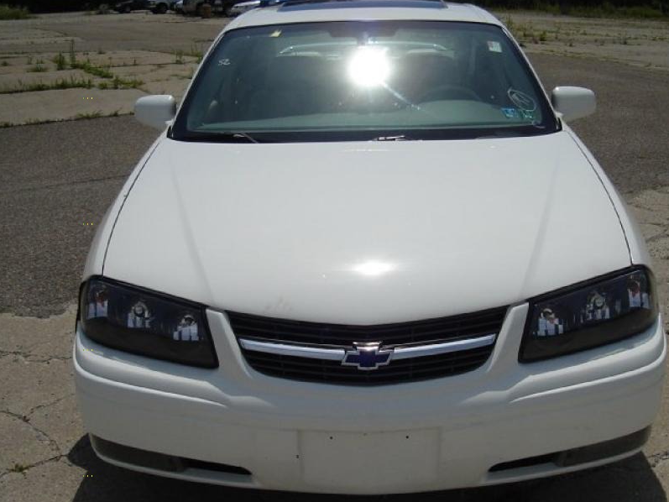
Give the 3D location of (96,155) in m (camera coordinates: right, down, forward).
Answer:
(-2.38, -0.95, 7.89)

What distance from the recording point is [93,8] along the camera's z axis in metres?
68.7

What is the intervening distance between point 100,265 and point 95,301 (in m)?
0.13

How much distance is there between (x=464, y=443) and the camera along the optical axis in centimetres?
212

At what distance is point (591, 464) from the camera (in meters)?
2.28

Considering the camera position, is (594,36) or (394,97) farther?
(594,36)

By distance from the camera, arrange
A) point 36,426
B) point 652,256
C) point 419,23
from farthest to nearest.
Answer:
1. point 652,256
2. point 419,23
3. point 36,426

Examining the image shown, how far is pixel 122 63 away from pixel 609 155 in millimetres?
12138

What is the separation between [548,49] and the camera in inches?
784

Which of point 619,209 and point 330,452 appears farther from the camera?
point 619,209

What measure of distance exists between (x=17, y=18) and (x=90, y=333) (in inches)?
2106

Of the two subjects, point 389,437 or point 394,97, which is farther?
point 394,97

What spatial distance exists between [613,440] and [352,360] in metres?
0.81

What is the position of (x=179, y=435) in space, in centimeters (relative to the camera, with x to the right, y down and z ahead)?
(-44, 52, 221)

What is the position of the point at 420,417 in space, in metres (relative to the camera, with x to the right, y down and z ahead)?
(0.23, 0.44, 2.09)

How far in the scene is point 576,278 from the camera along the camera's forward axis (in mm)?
2301

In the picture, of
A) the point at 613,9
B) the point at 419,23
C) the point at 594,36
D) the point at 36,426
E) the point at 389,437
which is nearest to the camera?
the point at 389,437

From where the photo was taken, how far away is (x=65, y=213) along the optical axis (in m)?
5.93

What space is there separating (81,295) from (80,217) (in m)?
3.52

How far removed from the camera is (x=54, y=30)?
111 ft

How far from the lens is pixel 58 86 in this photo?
12563 millimetres

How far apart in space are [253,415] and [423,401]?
46 centimetres

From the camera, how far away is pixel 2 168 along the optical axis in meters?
7.49
